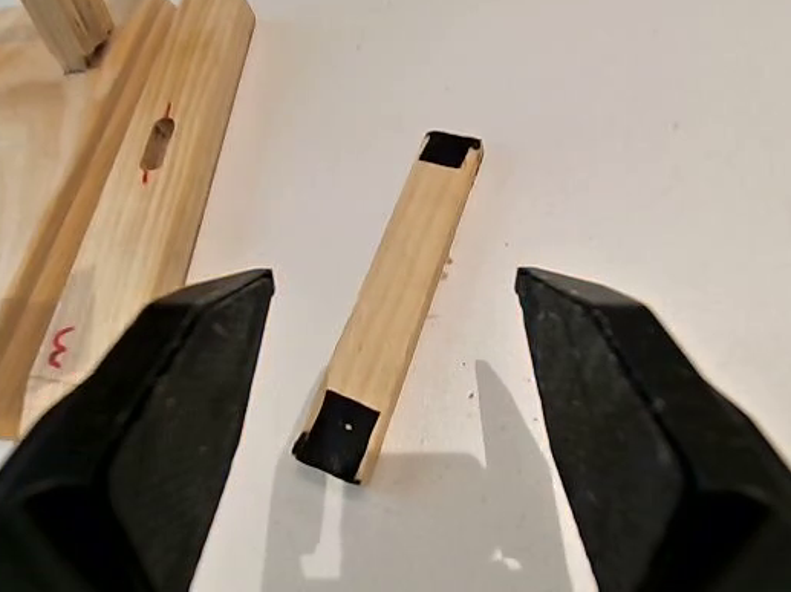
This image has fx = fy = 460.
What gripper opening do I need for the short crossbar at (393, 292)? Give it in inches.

1 inch

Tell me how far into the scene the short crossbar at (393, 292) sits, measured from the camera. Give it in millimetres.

164 millimetres

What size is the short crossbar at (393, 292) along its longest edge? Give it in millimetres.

133 millimetres

